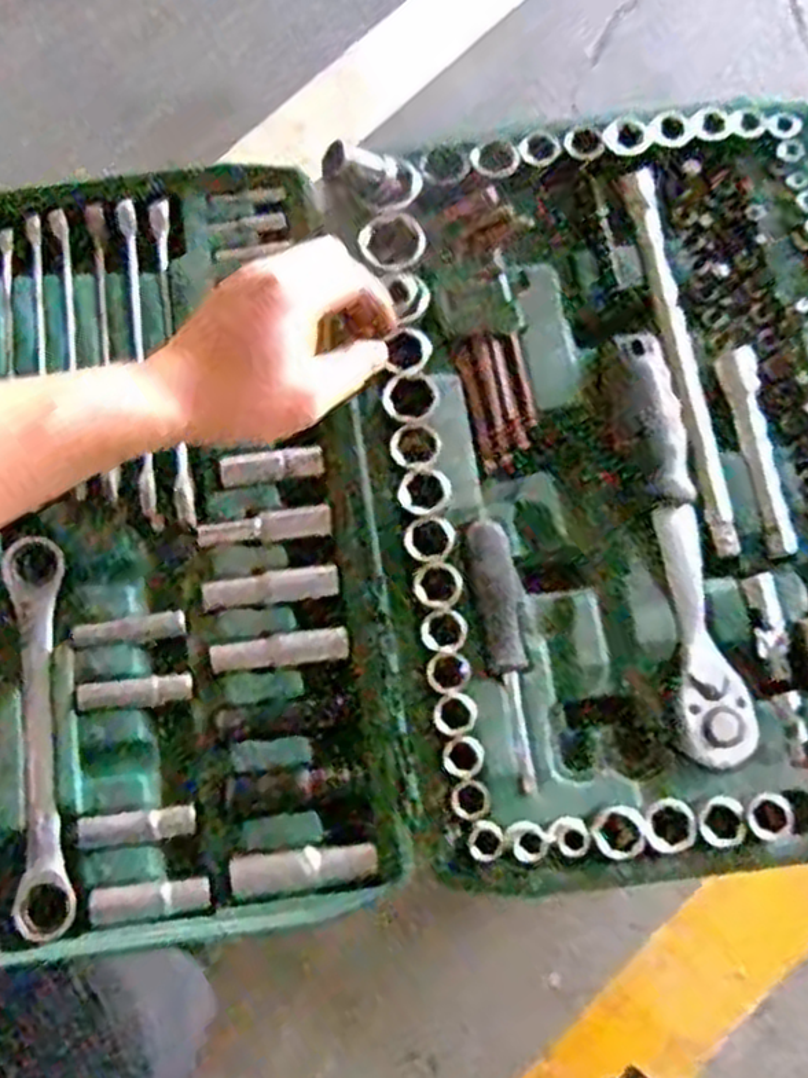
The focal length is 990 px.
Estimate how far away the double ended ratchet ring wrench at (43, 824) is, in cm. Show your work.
Edges: (33, 537), (46, 942)
Real size across the view ≈ 22.2 cm
Apparent size = √((46 − 33)² + (942 − 537)²) = 405 px
Distance = focal length × real size / apparent size = 990 × 22.2 / 405 = 54.3 cm
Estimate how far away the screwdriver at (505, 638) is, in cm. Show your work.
Edges: (475, 519), (537, 792)
Real size across the view ≈ 15.4 cm
Apparent size = √((537 − 475)² + (792 − 519)²) = 280 px
Distance = focal length × real size / apparent size = 990 × 15.4 / 280 = 54.5 cm
